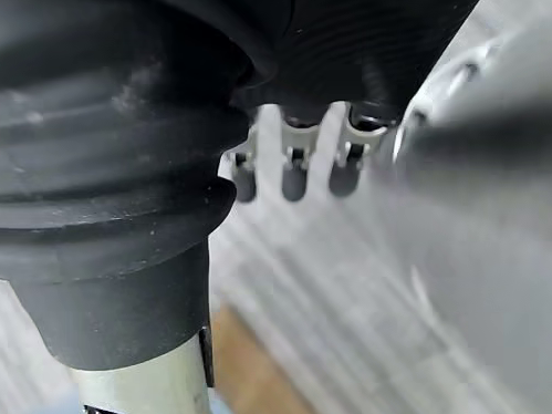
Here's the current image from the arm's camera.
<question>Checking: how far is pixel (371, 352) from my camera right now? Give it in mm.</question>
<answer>610 millimetres</answer>
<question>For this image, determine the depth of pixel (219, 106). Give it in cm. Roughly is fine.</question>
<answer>7 centimetres</answer>
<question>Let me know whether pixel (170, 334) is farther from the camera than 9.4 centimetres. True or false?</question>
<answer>false</answer>
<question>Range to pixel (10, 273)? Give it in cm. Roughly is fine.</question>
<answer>6 centimetres</answer>
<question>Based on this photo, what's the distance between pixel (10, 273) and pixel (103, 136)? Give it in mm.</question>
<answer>30 millimetres</answer>
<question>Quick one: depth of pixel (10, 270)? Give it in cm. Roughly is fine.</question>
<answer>5 centimetres</answer>
